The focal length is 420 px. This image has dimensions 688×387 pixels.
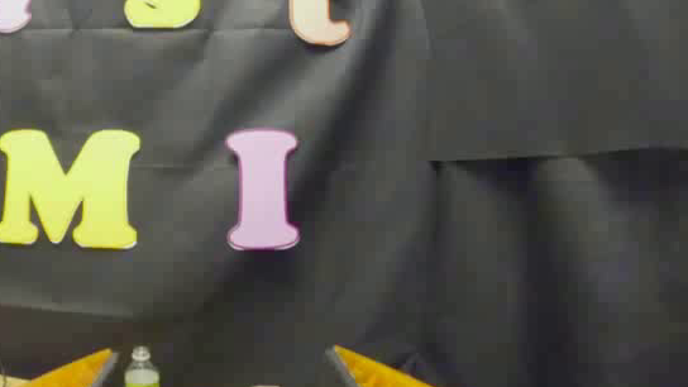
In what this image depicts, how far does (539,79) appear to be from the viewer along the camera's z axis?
74.1 cm

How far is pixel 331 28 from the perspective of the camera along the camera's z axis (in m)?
0.994

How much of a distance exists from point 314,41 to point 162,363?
98.2cm

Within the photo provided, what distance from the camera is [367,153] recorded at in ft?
3.292

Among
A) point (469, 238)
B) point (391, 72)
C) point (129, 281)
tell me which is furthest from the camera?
point (391, 72)

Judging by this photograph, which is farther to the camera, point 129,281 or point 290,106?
point 290,106

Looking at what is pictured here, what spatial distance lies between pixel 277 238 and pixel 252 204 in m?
0.107

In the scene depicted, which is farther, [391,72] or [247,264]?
[391,72]

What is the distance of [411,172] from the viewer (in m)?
1.034

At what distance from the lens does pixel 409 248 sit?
3.343 ft

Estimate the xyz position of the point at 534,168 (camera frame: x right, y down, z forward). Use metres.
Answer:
(0.398, -0.056, 0.770)

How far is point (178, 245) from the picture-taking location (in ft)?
2.759

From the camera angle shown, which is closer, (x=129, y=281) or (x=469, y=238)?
(x=129, y=281)

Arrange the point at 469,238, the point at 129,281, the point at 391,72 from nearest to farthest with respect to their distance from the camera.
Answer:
the point at 129,281 → the point at 469,238 → the point at 391,72

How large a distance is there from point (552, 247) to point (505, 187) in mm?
189

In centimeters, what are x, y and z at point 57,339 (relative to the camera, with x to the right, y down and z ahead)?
(-63.7, 39.8, 70.9)

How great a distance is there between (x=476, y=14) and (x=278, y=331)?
1.002 m

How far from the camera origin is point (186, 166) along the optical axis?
2.817ft

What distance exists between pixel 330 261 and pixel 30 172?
75.6cm

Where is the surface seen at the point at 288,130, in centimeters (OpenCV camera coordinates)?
(-12.5, -16.6, 93.5)

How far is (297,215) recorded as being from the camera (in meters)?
0.944

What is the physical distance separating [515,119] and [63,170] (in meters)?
1.005

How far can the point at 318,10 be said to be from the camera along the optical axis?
98.7 cm
